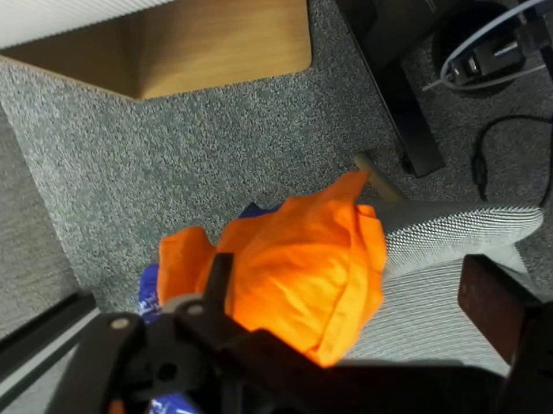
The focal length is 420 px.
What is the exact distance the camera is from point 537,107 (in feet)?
3.438

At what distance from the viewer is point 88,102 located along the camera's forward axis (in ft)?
3.571

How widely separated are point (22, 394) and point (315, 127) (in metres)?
0.886

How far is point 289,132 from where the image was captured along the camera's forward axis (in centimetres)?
109.0

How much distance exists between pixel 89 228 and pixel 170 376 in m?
1.127

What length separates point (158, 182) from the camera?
3.663ft

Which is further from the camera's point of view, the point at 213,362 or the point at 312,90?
the point at 312,90

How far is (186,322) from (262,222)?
0.293 meters

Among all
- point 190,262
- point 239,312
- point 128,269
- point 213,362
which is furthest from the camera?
point 128,269

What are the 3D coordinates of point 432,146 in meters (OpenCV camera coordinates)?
(0.368, -0.142, 1.008)

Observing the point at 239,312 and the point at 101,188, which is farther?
the point at 101,188

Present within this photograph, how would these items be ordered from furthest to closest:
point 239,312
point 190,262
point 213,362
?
point 190,262, point 239,312, point 213,362

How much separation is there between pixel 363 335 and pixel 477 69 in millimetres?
444

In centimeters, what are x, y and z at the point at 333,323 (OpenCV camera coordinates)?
(3.8, 7.9, 28.6)

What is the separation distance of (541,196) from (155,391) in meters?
1.189

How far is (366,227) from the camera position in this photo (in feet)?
0.910

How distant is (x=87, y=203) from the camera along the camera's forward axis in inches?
44.27

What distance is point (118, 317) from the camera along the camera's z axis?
0.107 m

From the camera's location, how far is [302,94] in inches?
42.34

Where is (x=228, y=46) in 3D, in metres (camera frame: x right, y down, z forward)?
(-0.118, -0.393, 1.037)

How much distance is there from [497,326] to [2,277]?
1324 mm

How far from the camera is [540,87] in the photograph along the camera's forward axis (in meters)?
1.043

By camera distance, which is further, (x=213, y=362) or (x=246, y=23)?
(x=246, y=23)
